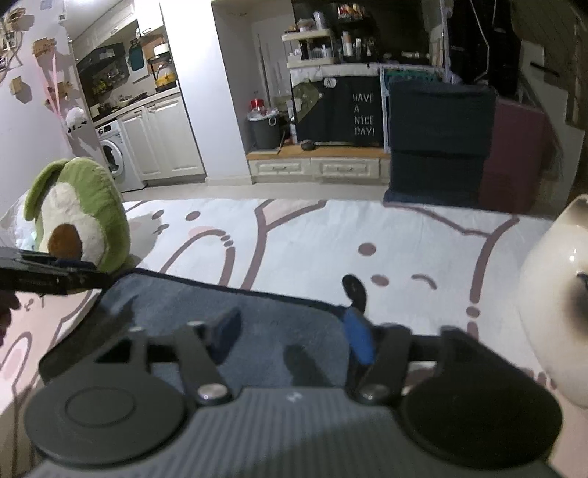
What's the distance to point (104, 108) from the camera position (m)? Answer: Approx. 2.310 m
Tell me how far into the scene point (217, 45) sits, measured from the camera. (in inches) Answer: Approx. 56.0 in
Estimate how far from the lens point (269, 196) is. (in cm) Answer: Approx. 193.8 cm
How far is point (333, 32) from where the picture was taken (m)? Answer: Approx. 1.334 m
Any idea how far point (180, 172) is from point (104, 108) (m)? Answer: Approx. 1.499 m
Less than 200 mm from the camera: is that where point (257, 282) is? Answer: No
